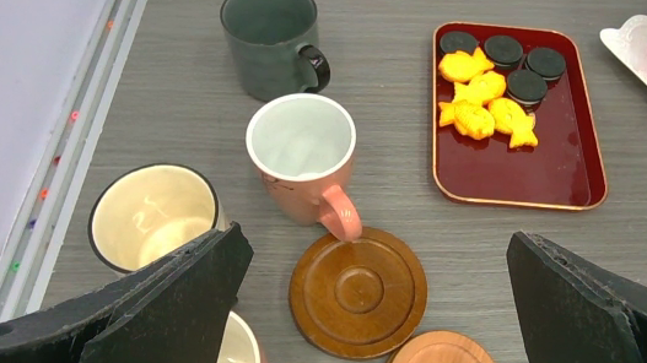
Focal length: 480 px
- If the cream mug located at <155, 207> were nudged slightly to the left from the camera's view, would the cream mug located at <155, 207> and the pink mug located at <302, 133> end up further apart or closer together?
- Further apart.
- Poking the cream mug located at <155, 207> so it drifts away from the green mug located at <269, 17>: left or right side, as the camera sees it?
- Right.
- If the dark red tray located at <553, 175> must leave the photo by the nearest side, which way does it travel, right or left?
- Right.
